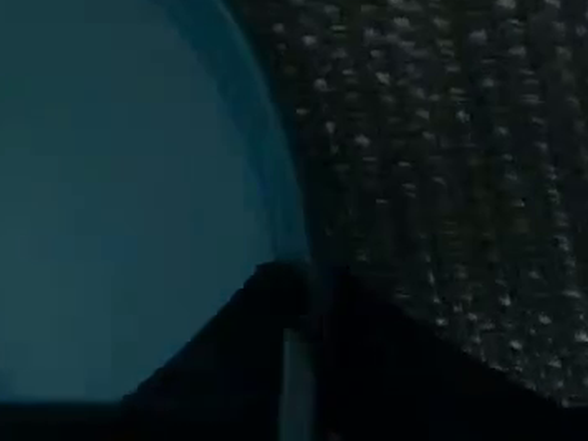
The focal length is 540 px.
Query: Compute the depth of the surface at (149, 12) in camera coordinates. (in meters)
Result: That's 0.116 meters.
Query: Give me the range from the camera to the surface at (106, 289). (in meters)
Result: Around 0.136 meters.
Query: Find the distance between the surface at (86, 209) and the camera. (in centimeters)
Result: It's 13.4 centimeters away.
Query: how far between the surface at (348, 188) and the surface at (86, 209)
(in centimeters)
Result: Close to 6.7 centimeters.
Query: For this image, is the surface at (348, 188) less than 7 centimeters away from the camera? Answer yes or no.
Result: No
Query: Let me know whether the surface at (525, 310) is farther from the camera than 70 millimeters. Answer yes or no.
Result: Yes
